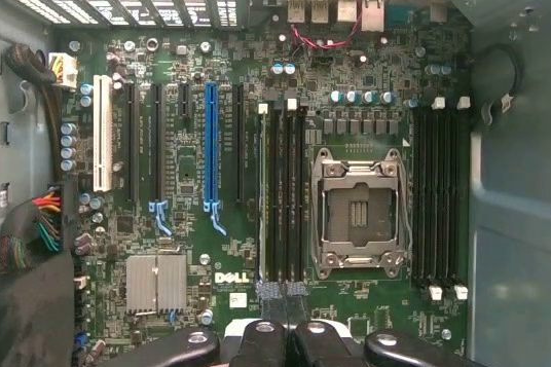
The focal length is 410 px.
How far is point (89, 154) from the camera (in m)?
0.314
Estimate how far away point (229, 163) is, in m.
0.320
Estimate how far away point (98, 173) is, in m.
0.301
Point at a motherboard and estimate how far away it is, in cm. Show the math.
Position in the image: (254, 168)
Endpoints: (79, 187), (466, 180)
Apparent span = √((466 − 79)² + (187 − 180)²) = 387 px
Real span ≈ 30.9 cm
Distance from the camera = focal length × real span ÷ apparent span = 410 × 30.9 ÷ 387 = 32.7 cm
